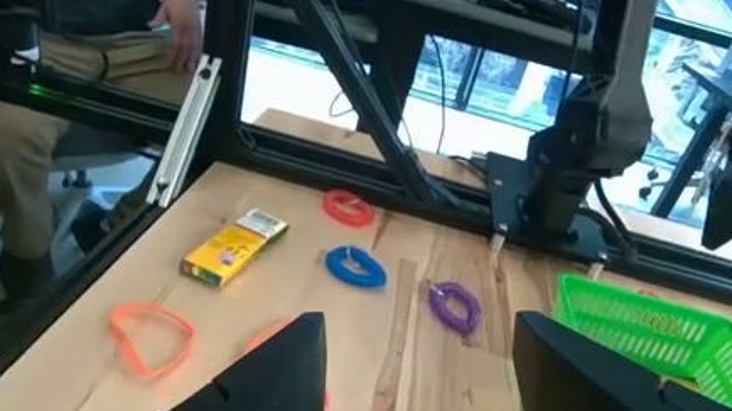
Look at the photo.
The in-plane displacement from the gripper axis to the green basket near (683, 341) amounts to 24.5 cm right and 18.6 cm down.
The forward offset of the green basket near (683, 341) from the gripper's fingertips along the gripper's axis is 29.9 cm.
